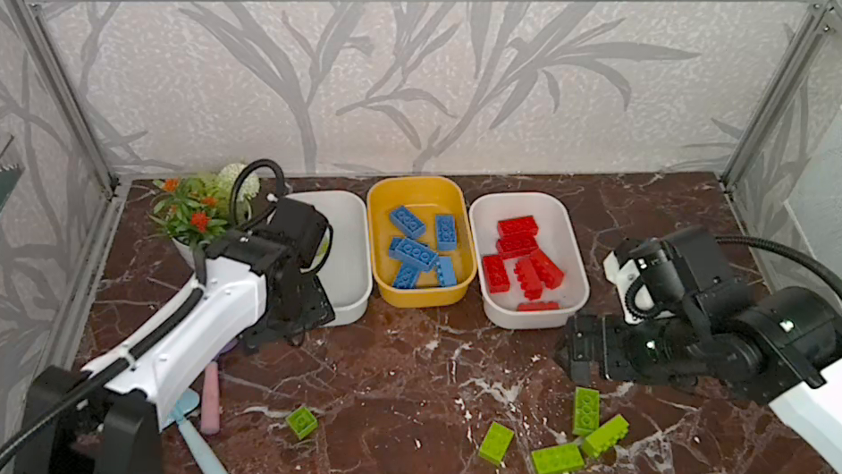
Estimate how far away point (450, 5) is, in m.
1.013
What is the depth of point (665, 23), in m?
1.037
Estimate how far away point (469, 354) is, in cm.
100.0
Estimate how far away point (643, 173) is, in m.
1.264
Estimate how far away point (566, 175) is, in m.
1.246
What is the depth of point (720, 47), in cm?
107.1
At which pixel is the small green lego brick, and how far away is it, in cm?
(498, 440), 89.9 cm
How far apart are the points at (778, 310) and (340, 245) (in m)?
0.739
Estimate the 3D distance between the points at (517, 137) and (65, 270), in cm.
84.0
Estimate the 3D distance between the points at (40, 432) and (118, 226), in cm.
79.4
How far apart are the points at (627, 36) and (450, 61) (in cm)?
28.4
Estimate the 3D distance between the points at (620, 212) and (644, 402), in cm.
37.2
